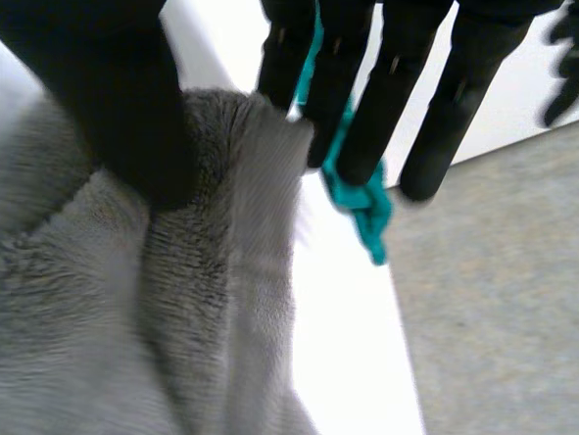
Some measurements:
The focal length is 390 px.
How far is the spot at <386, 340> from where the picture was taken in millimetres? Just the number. 555
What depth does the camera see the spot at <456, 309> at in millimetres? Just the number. 687
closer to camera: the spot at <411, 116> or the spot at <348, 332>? spot at <348, 332>
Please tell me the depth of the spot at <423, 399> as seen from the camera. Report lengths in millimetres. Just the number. 627
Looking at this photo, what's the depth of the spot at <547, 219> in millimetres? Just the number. 702
